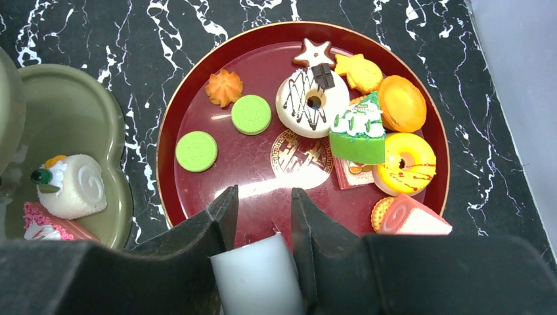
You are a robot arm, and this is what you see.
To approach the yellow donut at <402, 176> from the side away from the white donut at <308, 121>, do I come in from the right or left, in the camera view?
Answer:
right
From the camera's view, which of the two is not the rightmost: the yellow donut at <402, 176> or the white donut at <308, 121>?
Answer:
the white donut
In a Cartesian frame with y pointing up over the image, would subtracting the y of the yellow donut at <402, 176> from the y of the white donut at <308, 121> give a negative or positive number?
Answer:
positive
